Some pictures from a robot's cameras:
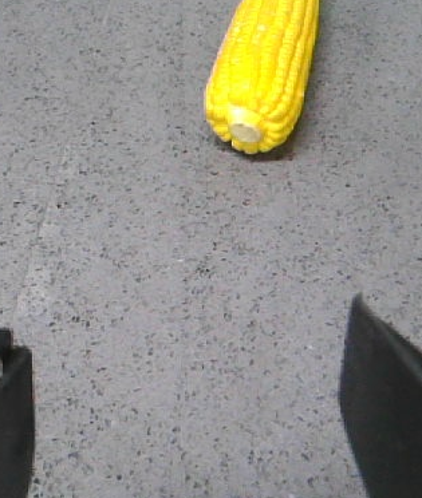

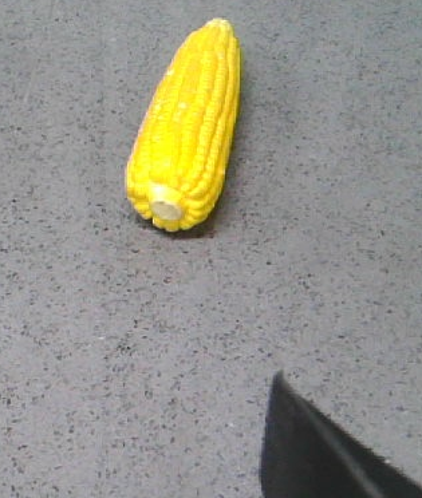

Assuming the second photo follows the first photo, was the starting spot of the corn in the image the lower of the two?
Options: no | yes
no
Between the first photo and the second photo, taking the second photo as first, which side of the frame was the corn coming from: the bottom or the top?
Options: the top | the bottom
the bottom
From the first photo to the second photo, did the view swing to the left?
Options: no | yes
no
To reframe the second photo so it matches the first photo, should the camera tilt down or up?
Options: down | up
down
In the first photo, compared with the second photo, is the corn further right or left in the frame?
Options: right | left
right
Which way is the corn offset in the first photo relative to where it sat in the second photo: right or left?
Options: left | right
right
